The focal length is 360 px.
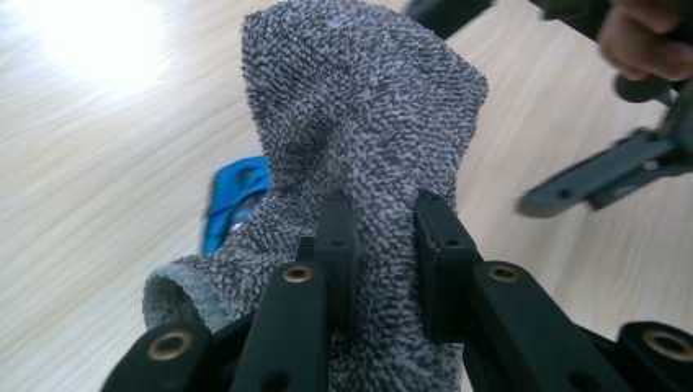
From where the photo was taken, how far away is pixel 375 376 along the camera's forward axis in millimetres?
74

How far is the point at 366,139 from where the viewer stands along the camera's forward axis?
0.09 m

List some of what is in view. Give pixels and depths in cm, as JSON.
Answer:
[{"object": "grey sock", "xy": [360, 146], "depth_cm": 9.0}]

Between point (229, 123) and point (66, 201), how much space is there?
109mm

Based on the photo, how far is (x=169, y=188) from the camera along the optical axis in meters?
0.22

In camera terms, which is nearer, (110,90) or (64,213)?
(64,213)

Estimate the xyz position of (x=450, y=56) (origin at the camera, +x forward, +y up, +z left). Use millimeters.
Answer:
(106, 42, -31)

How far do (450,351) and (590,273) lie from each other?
0.24m

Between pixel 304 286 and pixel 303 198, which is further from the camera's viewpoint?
pixel 303 198

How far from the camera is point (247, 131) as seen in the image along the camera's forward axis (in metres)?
0.25

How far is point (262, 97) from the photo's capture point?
0.10 meters

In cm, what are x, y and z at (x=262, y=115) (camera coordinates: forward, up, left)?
(10.0, 2.3, 2.4)

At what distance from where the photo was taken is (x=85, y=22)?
27.0cm

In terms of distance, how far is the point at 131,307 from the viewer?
0.19m

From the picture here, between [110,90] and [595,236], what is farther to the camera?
[595,236]

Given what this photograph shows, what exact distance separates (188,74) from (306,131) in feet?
0.71

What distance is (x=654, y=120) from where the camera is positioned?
365 mm

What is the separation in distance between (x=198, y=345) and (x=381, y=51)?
0.266 ft
